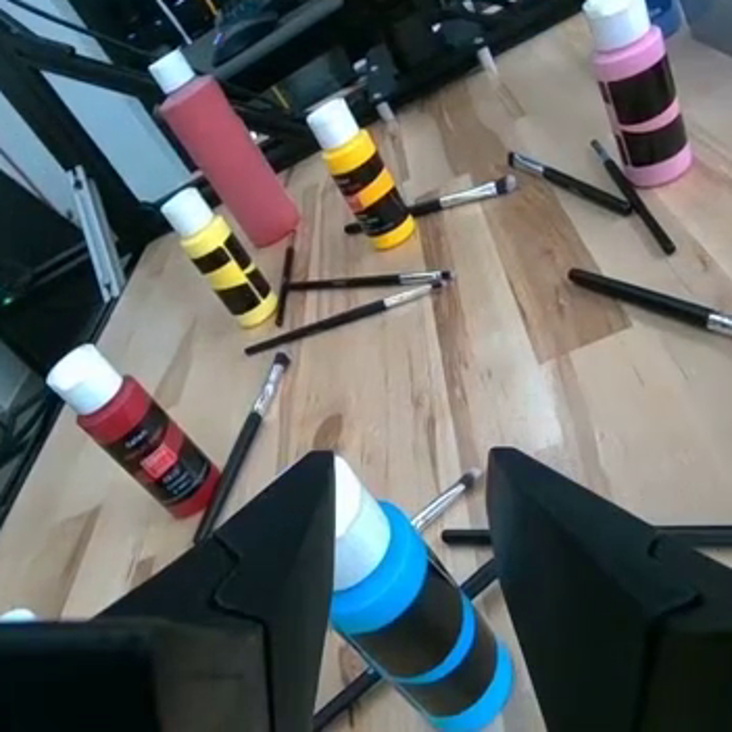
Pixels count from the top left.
- Does the red bottle @ (199, 113) span more than 0.11 m in width? Write 1 for yes and 0 for no.
- 0
- Which side of the image should the red bottle @ (199, 113) move toward to become horizontally centred?
- right
